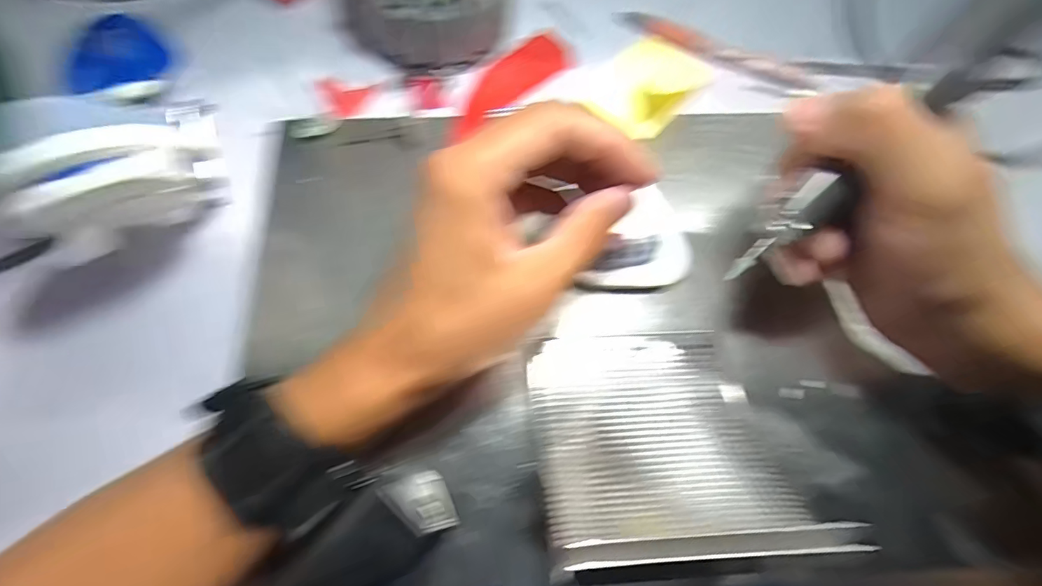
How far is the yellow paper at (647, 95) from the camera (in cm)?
30.6
